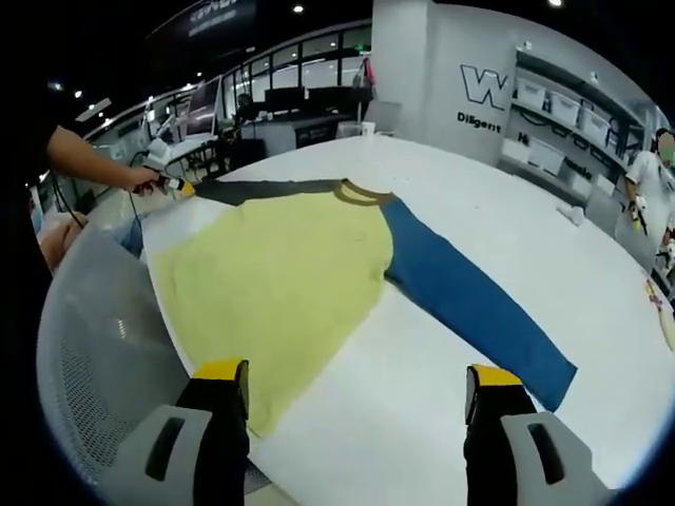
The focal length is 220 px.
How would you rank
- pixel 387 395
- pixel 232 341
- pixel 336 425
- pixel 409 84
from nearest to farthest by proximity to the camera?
pixel 336 425
pixel 387 395
pixel 232 341
pixel 409 84

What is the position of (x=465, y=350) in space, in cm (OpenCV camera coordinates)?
(12.6, 9.5, 20.8)

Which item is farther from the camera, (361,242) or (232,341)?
(361,242)

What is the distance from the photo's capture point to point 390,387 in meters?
0.183

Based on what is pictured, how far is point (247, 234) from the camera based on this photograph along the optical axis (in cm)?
35.5

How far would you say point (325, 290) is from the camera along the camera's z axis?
0.887 feet

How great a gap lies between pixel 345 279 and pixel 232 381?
215 mm

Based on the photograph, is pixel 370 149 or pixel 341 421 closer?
pixel 341 421

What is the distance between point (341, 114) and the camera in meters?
2.222

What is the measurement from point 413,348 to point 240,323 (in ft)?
0.634

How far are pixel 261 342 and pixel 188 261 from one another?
215 mm

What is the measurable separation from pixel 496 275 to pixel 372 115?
247.0 centimetres

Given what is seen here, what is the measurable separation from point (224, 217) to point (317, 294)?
288mm

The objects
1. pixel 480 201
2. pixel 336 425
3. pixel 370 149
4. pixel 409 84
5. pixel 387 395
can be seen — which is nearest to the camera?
pixel 336 425

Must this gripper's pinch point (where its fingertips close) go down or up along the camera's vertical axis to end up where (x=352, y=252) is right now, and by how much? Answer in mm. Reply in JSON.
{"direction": "up", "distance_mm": 72}

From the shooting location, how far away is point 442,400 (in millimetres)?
170

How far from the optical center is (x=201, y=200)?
0.476 metres

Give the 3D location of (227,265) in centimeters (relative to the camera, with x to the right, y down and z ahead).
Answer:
(-18.4, 0.2, 29.9)

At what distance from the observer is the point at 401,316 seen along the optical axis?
0.245 metres

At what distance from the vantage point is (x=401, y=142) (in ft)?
3.146

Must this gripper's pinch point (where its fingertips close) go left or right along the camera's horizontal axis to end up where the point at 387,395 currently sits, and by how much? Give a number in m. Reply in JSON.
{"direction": "right", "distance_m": 0.023}

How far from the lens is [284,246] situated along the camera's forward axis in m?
0.333

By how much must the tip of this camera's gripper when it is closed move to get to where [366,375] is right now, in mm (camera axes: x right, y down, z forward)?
(4, 51, 65)

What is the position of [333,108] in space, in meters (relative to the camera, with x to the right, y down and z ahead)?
(-0.221, -2.067, 2.432)

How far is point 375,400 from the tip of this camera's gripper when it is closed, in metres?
0.083

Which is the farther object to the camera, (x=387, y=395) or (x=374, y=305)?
(x=374, y=305)

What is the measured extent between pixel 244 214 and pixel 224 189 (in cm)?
21.3
